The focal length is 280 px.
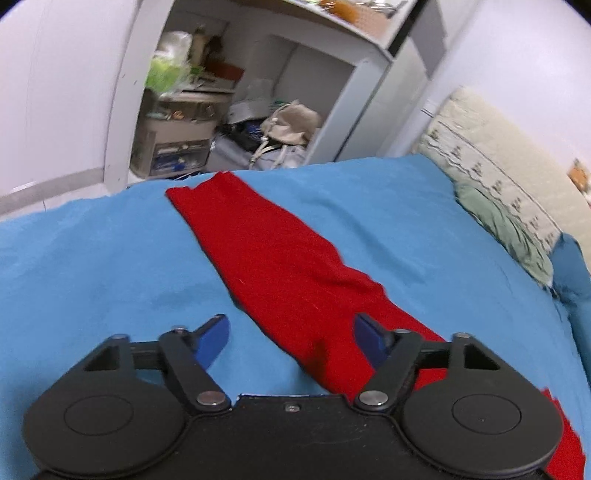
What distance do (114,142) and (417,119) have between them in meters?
1.565

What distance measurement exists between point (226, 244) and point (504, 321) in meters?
0.524

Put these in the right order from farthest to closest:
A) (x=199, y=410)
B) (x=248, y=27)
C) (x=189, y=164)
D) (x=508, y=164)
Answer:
(x=508, y=164) → (x=189, y=164) → (x=248, y=27) → (x=199, y=410)

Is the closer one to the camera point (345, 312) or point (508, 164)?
point (345, 312)

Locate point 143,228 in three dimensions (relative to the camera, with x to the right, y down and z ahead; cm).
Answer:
(-11.7, -2.1, 19.5)

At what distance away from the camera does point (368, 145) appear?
125.6 cm

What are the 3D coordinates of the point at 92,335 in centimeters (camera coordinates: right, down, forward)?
(-11.4, 4.6, 12.3)

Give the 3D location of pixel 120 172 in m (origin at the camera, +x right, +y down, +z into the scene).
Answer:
(-0.499, -0.243, 0.669)

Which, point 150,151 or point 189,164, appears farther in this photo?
point 189,164

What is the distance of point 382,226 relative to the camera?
0.389 m

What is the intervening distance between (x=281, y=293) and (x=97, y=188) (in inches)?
32.62

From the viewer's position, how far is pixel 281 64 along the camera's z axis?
0.812 metres

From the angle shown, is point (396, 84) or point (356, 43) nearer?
point (356, 43)

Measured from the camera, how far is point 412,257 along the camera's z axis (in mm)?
375

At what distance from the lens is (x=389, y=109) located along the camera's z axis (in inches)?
45.49

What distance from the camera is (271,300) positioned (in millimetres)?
200

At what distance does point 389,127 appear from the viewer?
4.345 feet

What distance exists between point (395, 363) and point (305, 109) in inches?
31.69

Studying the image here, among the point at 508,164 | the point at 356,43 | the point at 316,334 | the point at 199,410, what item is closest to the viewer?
the point at 199,410

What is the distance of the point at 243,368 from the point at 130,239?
0.124 metres

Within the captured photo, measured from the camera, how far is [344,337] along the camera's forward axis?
19.9cm

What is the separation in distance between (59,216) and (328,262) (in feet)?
0.779

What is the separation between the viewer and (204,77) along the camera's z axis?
27.45 inches
